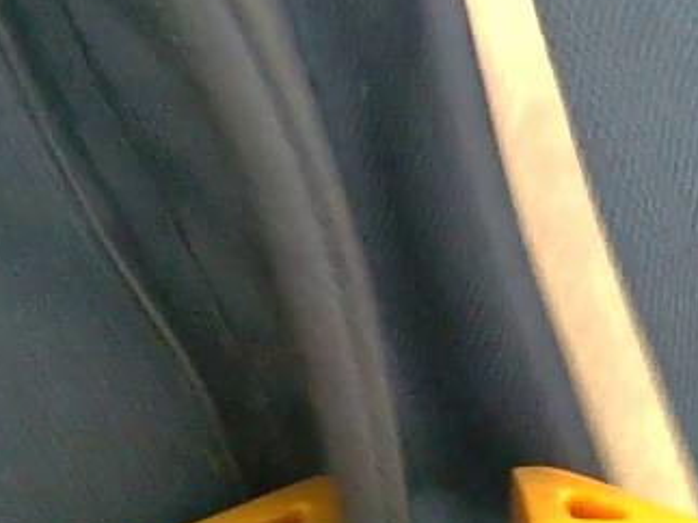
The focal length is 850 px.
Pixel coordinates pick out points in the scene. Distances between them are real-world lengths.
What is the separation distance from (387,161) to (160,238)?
2.6 centimetres

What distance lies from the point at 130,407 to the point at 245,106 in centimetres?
3.1

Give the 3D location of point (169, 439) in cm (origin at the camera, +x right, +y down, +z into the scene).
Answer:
(-1.6, 1.6, 8.1)

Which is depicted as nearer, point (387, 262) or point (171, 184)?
point (171, 184)

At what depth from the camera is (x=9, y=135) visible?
7.1 cm

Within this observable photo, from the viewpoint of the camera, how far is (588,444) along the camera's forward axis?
103 mm

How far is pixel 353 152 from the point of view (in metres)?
0.088

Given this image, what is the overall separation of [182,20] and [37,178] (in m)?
0.019

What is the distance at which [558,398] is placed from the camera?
0.100 meters

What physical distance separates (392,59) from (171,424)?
41mm

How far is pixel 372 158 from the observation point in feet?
0.291

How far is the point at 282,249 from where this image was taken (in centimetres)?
6.8

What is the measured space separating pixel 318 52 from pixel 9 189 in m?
0.032

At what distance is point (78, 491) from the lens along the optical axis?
78 mm

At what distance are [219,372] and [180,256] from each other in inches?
0.48

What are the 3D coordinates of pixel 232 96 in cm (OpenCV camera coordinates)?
(-0.9, -1.3, 6.6)

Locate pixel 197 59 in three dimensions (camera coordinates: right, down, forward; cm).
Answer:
(-1.2, -1.6, 6.6)

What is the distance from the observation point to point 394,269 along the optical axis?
0.096 meters

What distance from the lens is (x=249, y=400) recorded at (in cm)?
8.3

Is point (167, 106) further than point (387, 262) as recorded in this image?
No
